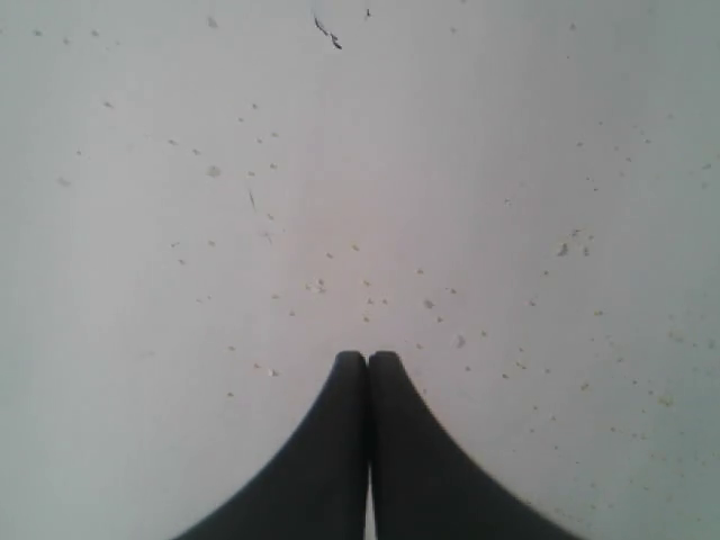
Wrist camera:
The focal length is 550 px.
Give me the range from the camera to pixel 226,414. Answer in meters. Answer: 0.240 m
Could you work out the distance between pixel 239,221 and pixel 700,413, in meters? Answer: 0.230 m
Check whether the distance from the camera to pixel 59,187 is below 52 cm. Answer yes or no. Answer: Yes
